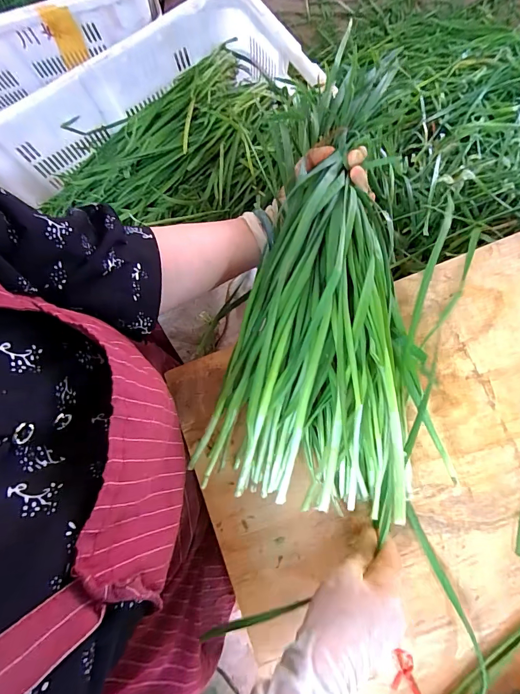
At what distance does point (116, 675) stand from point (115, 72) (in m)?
0.886

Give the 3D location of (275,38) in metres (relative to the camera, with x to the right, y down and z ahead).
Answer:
(0.031, -0.585, 0.665)

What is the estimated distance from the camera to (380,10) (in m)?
1.080

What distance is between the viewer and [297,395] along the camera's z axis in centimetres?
30.0

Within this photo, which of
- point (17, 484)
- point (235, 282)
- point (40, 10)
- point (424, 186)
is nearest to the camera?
point (17, 484)

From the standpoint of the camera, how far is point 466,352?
373 millimetres

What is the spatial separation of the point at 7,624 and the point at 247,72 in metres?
0.947

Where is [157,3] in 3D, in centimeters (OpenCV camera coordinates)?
(-22.1, -74.2, 76.1)

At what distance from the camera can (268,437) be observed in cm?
30.7

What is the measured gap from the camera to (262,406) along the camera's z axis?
0.289 metres

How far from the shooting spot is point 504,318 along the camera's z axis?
0.377 m

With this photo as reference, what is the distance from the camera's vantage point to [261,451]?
1.016 ft

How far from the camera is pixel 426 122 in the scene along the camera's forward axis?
2.227ft

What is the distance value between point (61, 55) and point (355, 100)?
0.758 metres

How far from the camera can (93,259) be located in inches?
10.70

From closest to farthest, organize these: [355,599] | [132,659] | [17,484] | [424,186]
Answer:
[17,484], [355,599], [132,659], [424,186]

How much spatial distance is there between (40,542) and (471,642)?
0.374 m

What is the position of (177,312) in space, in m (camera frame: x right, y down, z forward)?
(-0.103, -0.044, 0.451)

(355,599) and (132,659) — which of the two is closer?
(355,599)

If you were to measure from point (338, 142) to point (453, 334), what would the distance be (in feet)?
0.764

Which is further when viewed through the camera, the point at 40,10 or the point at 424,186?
the point at 40,10

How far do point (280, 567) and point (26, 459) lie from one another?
0.258 metres

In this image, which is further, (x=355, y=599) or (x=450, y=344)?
(x=450, y=344)
